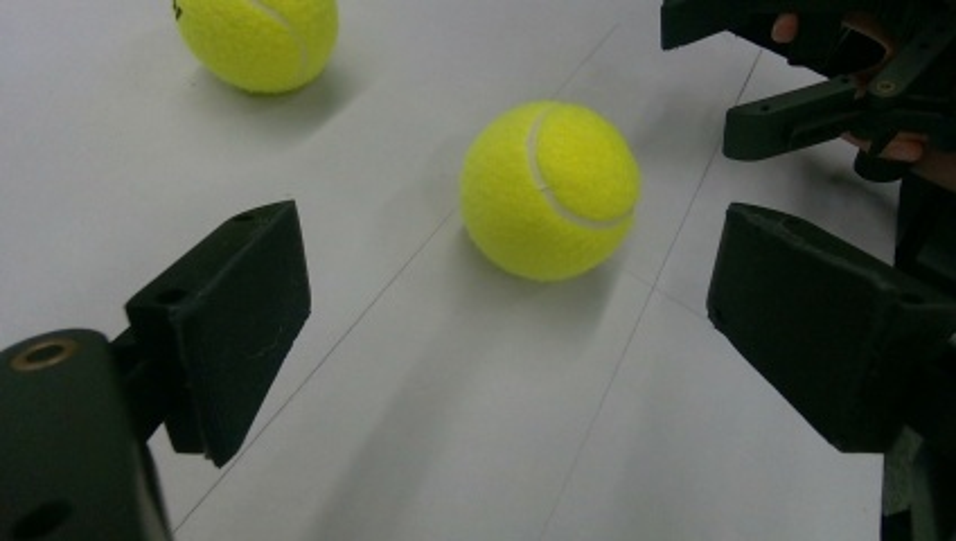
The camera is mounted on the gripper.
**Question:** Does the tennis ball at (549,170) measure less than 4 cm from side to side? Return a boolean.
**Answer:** False

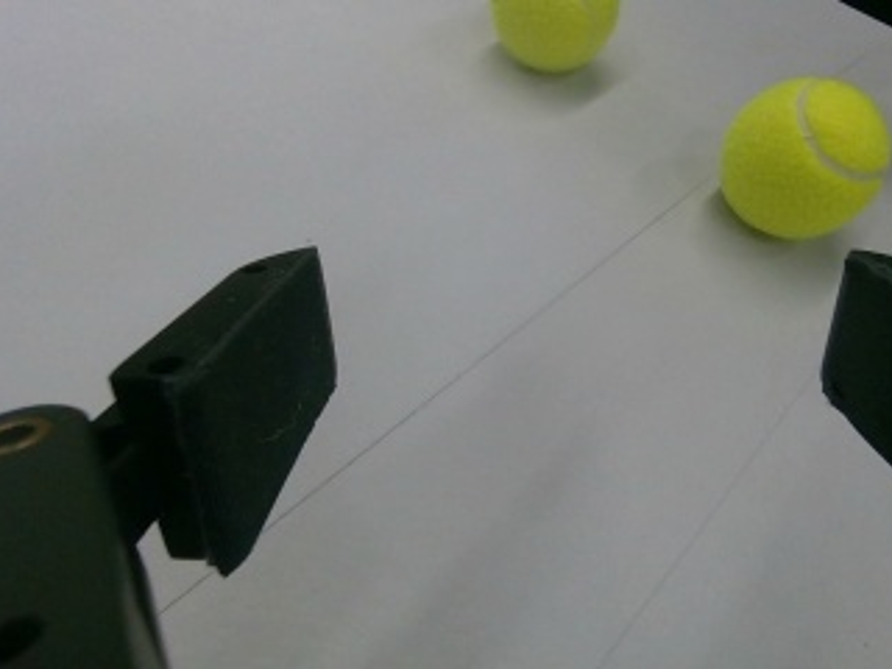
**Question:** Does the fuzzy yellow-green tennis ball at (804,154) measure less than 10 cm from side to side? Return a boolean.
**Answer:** True

